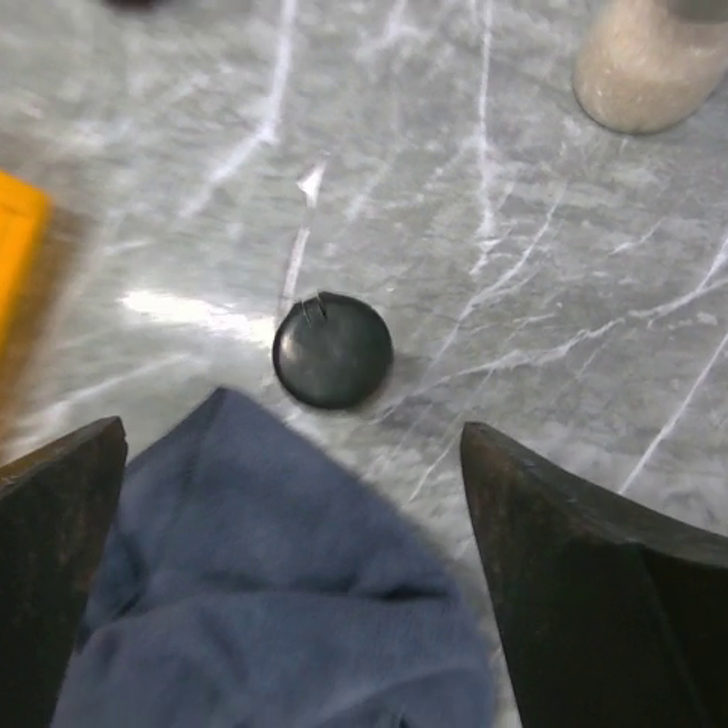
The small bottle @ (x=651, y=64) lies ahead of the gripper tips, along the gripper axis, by 6.8 in.
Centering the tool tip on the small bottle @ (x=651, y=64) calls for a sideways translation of 5.7 in to the right.
